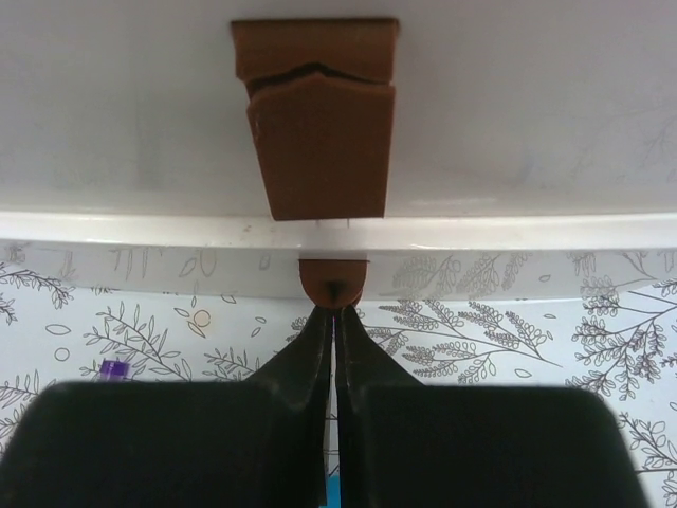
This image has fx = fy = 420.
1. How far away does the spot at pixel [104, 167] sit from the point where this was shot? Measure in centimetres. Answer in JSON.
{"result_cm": 10.4}
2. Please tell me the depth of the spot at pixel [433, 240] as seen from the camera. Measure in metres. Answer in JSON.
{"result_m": 0.114}
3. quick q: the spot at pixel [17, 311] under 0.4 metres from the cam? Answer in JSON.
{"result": true}
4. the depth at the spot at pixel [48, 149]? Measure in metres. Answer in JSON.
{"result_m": 0.098}
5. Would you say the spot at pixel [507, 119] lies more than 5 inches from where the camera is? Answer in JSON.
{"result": false}
